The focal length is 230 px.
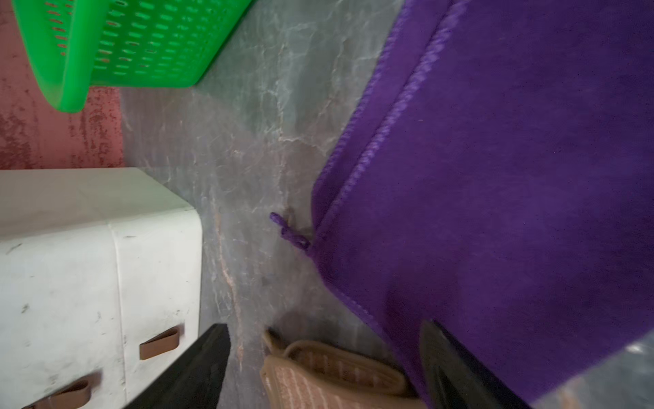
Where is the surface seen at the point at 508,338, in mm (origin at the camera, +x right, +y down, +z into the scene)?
(92, 64, 115)

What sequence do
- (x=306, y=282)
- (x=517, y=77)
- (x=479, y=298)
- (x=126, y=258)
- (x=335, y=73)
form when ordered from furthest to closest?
(x=126, y=258) → (x=306, y=282) → (x=335, y=73) → (x=479, y=298) → (x=517, y=77)

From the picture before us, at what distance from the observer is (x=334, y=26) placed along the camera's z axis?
0.144 m

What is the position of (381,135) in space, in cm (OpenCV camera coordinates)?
(3.4, -3.8, 13.6)

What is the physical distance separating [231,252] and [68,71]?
0.167 meters

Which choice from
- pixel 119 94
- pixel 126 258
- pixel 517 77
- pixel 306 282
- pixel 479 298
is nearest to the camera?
pixel 517 77

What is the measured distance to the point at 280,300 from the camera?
0.205m

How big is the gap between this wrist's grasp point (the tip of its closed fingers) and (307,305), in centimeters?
9.8

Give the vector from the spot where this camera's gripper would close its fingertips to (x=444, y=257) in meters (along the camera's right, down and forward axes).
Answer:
(0.065, -0.022, 0.031)

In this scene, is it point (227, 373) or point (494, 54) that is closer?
point (494, 54)

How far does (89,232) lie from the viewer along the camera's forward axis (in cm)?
18.7

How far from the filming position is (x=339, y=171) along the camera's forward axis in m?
0.155

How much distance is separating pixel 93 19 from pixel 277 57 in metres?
0.100

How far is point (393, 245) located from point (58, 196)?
1.024 ft

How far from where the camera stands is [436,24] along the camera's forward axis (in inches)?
4.47

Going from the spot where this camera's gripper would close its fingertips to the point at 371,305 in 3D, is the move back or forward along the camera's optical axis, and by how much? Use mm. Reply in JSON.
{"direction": "forward", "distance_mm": 59}

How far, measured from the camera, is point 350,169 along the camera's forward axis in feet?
0.494

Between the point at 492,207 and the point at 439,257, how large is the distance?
1.41 inches

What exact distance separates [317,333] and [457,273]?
118 millimetres

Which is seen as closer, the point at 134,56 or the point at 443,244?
the point at 443,244

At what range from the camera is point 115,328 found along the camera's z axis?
21.6cm

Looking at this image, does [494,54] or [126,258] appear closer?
[494,54]

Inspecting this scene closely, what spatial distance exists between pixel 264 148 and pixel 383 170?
103 millimetres

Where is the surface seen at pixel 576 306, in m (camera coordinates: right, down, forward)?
(0.110, 0.042, 0.099)

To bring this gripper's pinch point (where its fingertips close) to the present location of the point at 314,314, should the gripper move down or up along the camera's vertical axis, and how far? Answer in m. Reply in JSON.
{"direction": "down", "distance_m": 0.034}

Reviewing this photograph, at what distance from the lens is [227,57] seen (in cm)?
20.1

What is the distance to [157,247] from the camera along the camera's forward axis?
0.740 ft
